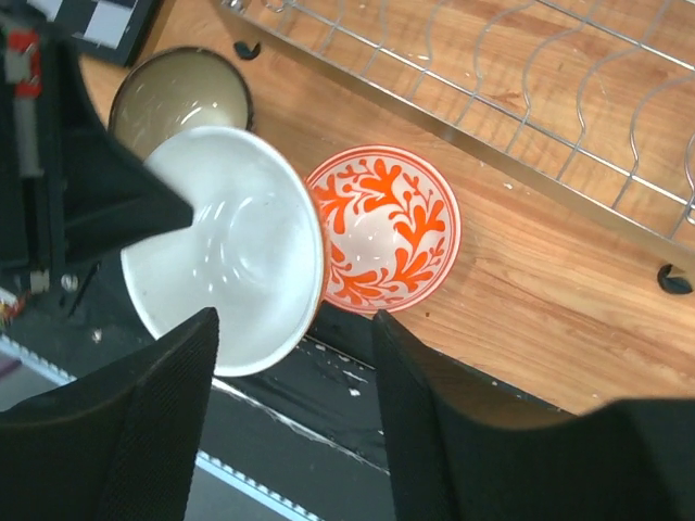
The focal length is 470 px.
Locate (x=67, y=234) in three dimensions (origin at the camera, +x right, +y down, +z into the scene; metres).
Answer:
(-0.124, -0.011, 0.198)

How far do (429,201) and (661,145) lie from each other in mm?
181

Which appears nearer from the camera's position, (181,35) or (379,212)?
(379,212)

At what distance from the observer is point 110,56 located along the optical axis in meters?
0.38

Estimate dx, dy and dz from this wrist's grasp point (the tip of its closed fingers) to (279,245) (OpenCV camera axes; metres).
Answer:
(-0.019, -0.026, 0.098)

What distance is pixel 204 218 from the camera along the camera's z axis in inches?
10.05

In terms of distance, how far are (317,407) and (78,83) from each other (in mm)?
276

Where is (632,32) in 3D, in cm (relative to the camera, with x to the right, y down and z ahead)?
(21.7, -17.5, 37.0)

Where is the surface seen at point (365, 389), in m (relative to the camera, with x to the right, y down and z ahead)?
(0.013, 0.098, 0.359)

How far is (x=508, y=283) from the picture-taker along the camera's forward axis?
358mm

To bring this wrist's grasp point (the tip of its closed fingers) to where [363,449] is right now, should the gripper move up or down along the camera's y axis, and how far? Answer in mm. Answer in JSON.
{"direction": "down", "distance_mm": 123}

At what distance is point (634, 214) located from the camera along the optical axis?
1.169 feet

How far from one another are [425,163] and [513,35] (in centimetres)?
15.3

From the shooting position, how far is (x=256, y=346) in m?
0.22

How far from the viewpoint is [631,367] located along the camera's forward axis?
1.132ft

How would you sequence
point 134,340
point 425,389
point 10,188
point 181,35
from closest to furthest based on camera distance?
point 425,389
point 10,188
point 134,340
point 181,35

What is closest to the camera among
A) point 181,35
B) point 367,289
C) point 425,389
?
point 425,389

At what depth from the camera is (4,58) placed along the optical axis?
0.14 m

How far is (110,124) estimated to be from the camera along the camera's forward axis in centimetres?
33.7

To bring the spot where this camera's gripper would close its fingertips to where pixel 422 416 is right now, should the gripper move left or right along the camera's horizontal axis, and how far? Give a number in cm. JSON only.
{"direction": "right", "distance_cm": 3.0}

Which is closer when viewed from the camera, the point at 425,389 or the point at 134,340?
the point at 425,389

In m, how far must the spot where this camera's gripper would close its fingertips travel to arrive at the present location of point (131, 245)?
0.12

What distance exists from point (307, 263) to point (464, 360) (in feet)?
0.59

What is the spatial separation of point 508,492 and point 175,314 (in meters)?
0.22

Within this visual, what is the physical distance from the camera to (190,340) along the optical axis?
0.373 ft

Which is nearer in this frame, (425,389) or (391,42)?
(425,389)

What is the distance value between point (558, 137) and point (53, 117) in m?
0.34
